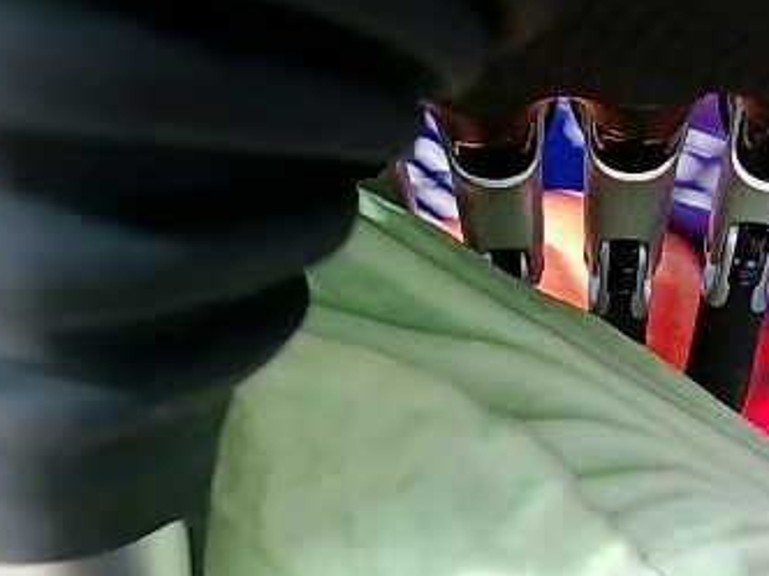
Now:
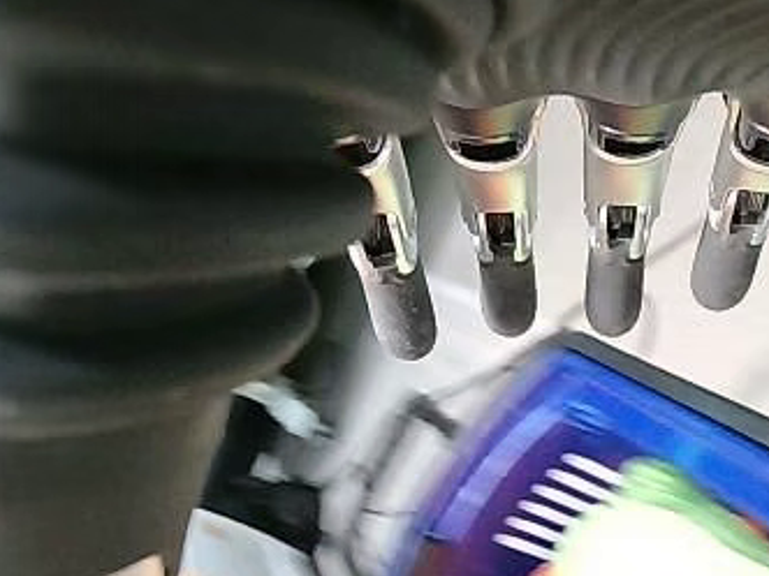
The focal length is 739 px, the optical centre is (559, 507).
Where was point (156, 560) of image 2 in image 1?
on the gripper
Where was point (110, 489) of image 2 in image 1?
on the gripper
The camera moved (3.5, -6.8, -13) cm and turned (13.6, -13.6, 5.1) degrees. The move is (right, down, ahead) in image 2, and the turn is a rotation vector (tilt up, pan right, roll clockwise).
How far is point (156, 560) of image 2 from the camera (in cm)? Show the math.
Same point in image 1: it moves with the camera, so can't triangulate
Estimated depth ≈ 7.0 cm
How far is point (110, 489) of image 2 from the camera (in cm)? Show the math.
Same point in image 1: it moves with the camera, so can't triangulate
Estimated depth ≈ 6.1 cm
